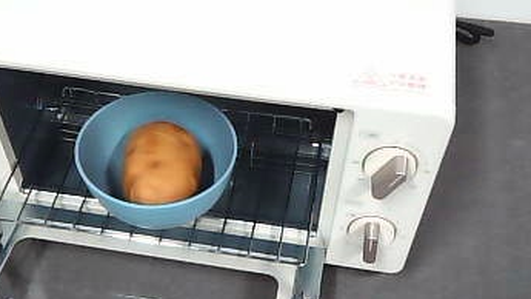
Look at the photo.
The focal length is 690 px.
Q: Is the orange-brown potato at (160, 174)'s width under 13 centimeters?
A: yes
